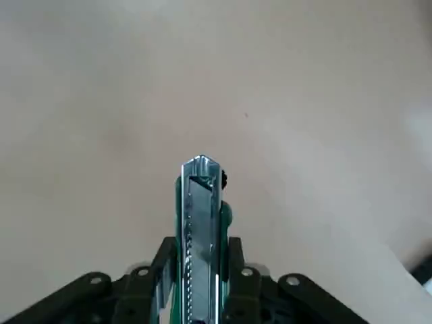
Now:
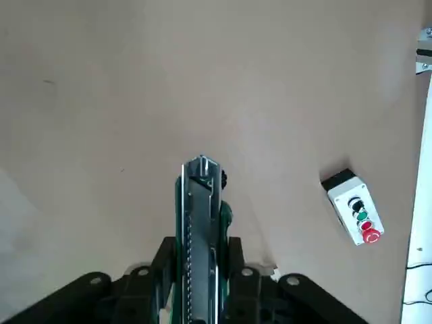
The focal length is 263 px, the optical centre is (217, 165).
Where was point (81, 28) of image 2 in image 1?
[126, 234]
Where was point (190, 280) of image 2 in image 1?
moved
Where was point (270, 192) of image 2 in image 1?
[352, 300]
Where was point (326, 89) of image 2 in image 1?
[372, 194]
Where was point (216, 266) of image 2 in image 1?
moved
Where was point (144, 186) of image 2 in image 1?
out of view
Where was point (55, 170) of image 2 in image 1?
out of view
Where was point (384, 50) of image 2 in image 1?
[422, 138]
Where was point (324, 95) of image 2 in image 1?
[372, 199]
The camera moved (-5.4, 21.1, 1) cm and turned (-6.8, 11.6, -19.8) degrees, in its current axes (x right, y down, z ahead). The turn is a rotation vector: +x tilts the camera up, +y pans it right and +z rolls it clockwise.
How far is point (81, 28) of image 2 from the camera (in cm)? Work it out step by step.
Same point in image 1: (126, 234)
Lens distortion: small
With the camera's turn undone = (126, 234) rotated by (6.8, -11.6, 19.8) degrees = (49, 160)
Disparity in y = 160 − 28 = 132 px
Pixels from centre = 160 − 165 = -5 px
Depth = (focal length × move down − pixels from centre × move ahead) / disparity = (263 × 21.1 − (-5) × 1) / 132 = (5549.3 − (-5)) / 132 = 5554.3 / 132 = 42.1 cm
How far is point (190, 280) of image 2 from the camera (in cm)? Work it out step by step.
Same point in image 1: it moved, so can't triangulate
Depth ≈ 14.2 cm
